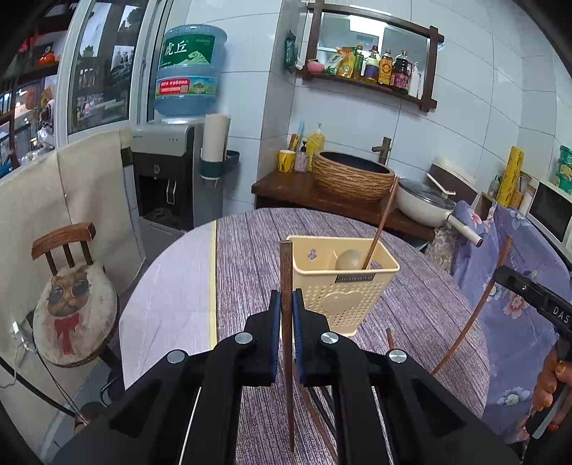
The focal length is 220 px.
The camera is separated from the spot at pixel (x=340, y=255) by 308mm.
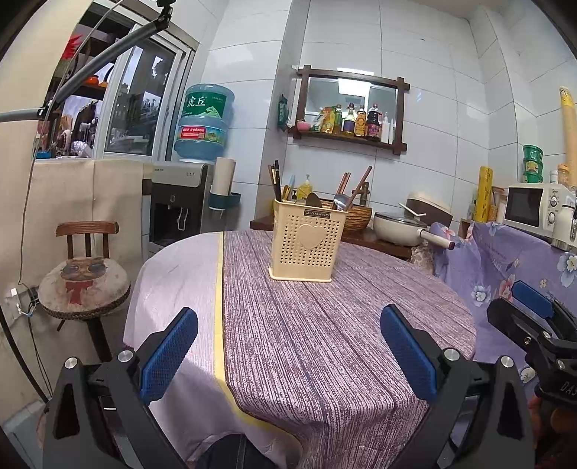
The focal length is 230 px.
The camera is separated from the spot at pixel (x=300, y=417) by 164mm.
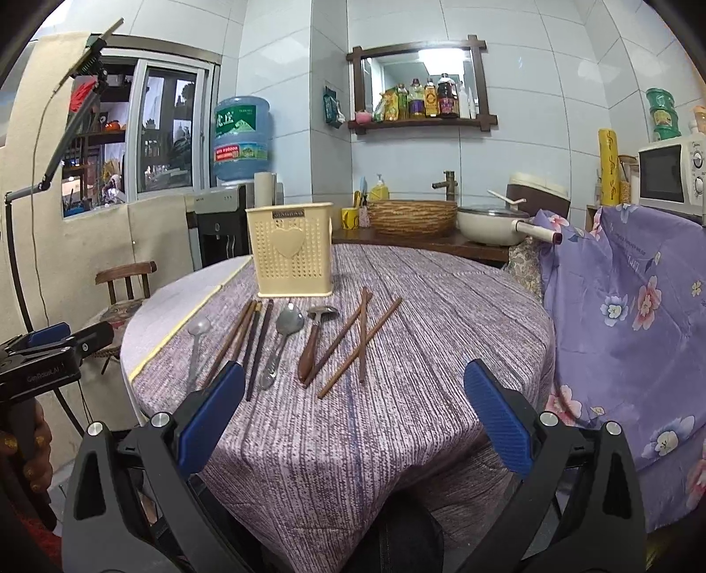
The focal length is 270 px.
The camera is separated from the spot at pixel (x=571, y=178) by 928mm.
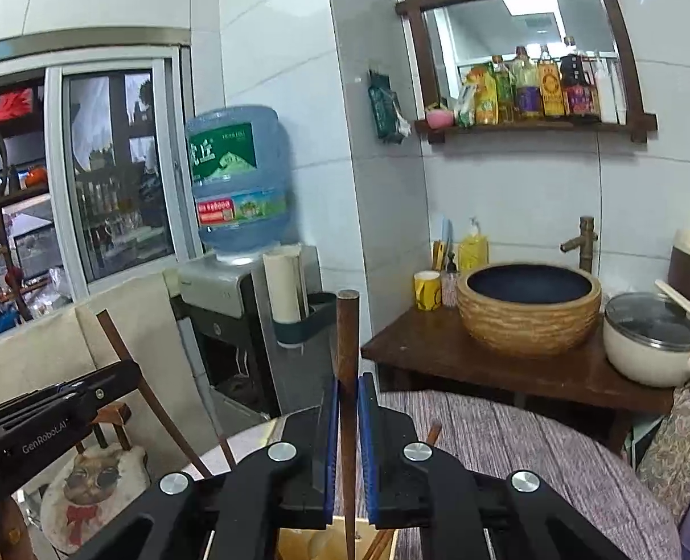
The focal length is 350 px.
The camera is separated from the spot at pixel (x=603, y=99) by 639mm.
